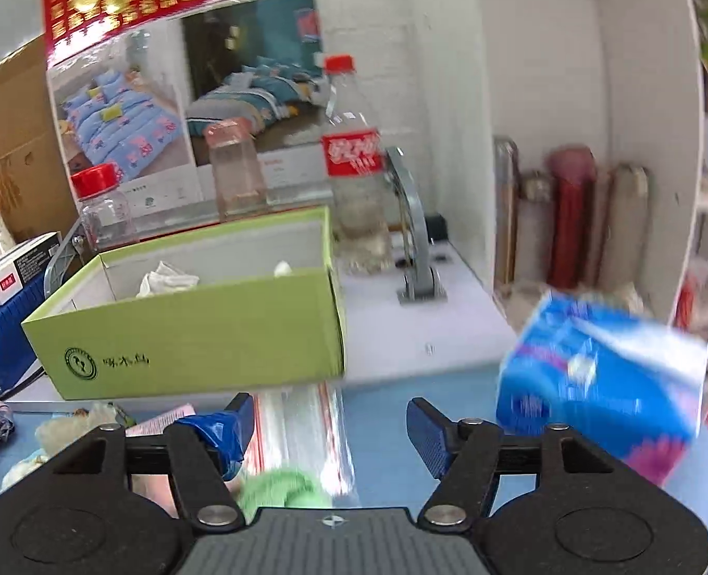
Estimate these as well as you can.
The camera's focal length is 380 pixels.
Between the spot at [73, 171] and the blue tissue pack at pixel [598, 374], the object deeper in the scene is the spot at [73, 171].
The depth at the sock at pixel [165, 280] is 39 centimeters.
Along the camera's viewing axis, the spot at [174, 98] is 44 centimeters out.
In this image, the depth of the spot at [92, 346] is roughly 26 centimeters.
